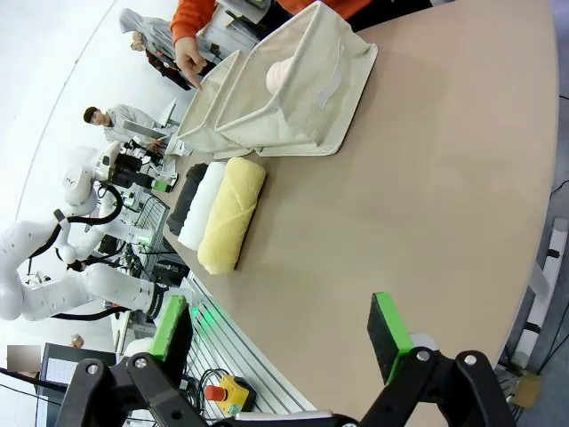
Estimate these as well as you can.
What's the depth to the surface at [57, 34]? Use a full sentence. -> From the lens, the surface at [57, 34] is about 304.1 cm away.
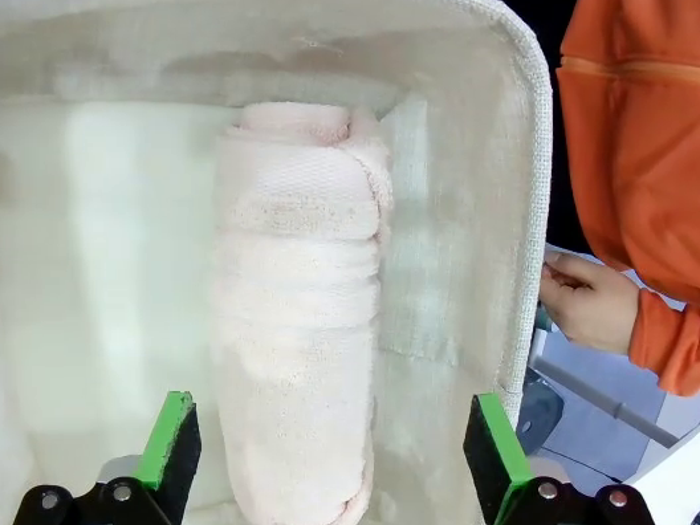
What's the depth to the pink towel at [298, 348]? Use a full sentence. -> From the lens, the pink towel at [298, 348] is about 17.9 cm away.
